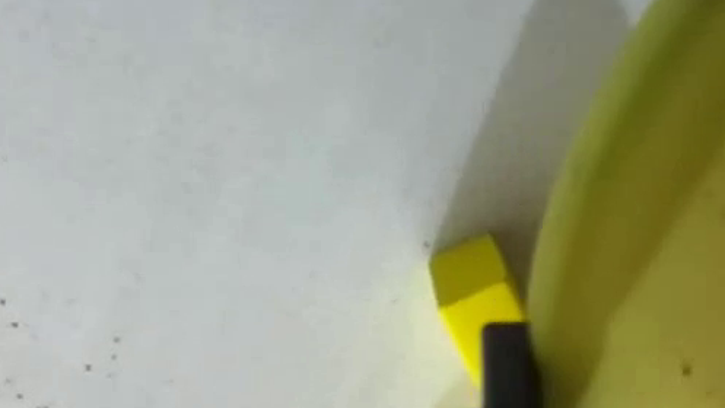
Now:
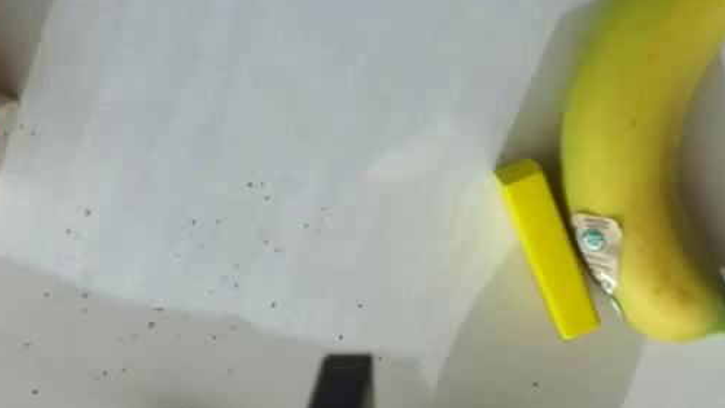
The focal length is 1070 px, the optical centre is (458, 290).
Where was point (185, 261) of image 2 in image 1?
out of view
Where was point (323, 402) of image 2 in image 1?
on the gripper
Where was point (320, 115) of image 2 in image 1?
[95, 181]
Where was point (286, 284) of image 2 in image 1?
out of view
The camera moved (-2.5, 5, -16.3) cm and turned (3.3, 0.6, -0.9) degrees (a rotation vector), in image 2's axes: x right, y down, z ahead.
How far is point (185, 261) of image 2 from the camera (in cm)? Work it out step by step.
Match in image 1: out of view, so can't triangulate
Estimated depth ≈ 38.2 cm
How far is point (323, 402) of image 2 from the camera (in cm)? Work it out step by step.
Match in image 1: it moves with the camera, so can't triangulate
Estimated depth ≈ 14.1 cm
